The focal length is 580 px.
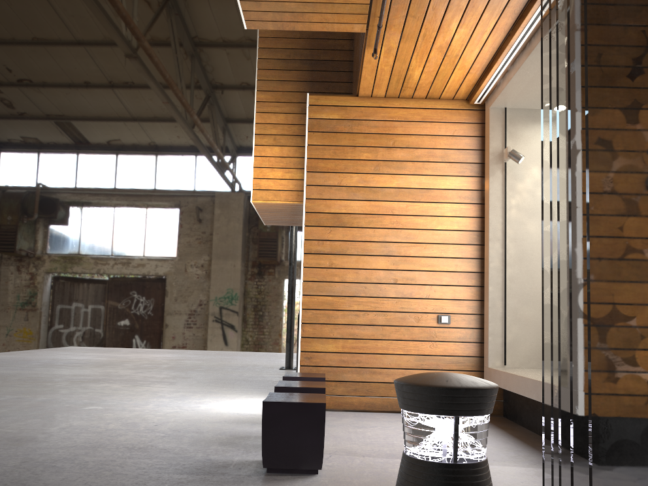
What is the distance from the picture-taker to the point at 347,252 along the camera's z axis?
18.3 ft

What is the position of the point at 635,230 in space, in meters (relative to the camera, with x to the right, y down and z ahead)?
(0.57, -0.02, 1.06)

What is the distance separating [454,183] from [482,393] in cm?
447

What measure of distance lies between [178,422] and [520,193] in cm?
368

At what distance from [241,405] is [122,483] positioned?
2793 mm

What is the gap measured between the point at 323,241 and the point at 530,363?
2.22m

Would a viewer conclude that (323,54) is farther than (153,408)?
Yes

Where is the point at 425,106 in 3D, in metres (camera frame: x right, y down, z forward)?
(1.00, -1.35, 5.78)

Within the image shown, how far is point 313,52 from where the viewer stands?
7107 millimetres

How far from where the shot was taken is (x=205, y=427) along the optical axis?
14.3ft

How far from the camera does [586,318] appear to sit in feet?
3.66

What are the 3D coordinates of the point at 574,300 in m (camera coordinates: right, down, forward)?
(0.49, 0.11, 1.12)

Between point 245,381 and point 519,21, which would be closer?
point 519,21

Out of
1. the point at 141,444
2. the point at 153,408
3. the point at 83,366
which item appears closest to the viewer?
the point at 141,444

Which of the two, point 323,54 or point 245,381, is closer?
point 323,54

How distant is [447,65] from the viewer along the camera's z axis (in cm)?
506

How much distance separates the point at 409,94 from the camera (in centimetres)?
570

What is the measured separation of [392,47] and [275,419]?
316 centimetres

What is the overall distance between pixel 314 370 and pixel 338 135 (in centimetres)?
229

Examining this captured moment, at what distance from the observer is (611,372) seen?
103cm

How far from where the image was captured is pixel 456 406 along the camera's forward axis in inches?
54.1

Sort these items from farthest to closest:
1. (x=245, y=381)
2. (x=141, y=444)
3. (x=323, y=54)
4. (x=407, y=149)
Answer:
(x=245, y=381) > (x=323, y=54) > (x=407, y=149) > (x=141, y=444)

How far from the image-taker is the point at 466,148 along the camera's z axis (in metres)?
5.72
